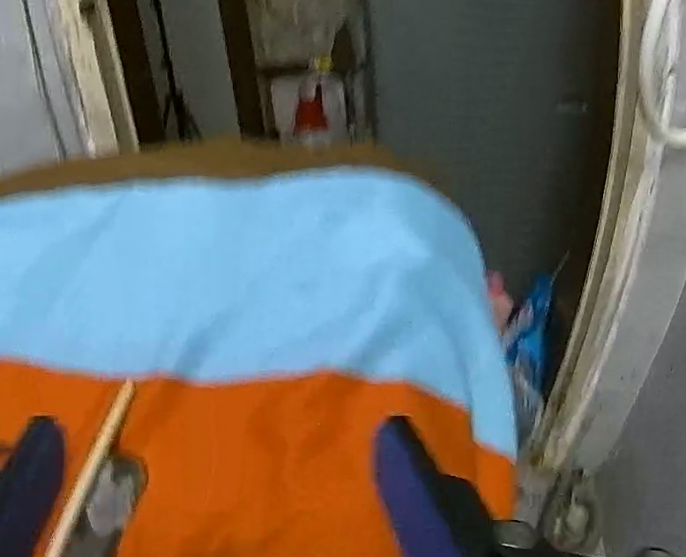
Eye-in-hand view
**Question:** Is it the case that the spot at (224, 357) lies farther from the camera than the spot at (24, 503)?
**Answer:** yes

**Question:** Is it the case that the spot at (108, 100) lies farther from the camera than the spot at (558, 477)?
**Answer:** no

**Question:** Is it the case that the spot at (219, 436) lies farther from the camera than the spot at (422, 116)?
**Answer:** no

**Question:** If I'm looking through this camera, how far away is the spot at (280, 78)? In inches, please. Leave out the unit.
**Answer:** 72.5

